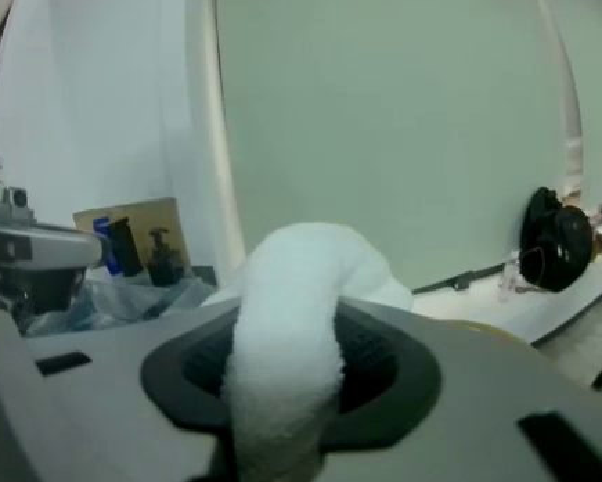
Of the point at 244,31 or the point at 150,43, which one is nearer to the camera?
the point at 150,43

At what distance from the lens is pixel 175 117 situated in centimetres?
44.0

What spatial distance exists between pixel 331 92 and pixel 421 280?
804 mm

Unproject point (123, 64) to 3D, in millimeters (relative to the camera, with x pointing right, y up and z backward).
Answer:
(-604, 556, -398)

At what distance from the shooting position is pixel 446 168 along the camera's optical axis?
25.62 inches

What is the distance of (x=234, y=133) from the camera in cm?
61.3

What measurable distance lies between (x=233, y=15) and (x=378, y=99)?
620mm

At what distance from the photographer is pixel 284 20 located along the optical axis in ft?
1.525

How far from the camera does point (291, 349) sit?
3.71 inches

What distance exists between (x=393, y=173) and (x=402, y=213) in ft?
0.495

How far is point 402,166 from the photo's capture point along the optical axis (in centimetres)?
65.5

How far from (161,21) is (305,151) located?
0.640 metres

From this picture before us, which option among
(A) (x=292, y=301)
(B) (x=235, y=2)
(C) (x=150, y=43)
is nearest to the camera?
(A) (x=292, y=301)

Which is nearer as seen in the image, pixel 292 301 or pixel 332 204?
pixel 292 301

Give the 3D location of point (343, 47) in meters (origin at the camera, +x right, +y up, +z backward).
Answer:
(0.156, 0.633, -0.504)

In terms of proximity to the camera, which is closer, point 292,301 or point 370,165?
point 292,301

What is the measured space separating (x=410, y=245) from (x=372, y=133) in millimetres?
441

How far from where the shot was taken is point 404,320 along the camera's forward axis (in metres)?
0.086

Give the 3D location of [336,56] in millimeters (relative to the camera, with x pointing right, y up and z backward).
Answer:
(130, 602, -516)

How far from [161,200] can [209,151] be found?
0.664ft

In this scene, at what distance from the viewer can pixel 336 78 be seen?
0.547 metres

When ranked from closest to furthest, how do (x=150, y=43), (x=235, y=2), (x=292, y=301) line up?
(x=292, y=301)
(x=150, y=43)
(x=235, y=2)

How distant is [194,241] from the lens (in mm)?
563
